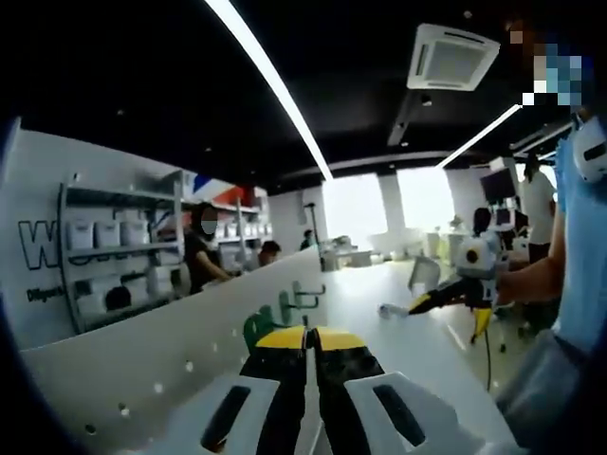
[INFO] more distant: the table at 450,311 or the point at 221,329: the table at 450,311
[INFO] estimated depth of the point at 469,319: 20.3 inches
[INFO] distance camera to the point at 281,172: 189.4 inches
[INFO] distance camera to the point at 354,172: 209.7 inches
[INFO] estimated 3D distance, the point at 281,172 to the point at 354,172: 79.6 inches
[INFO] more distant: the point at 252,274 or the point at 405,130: the point at 405,130
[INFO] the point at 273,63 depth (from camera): 48.9 inches
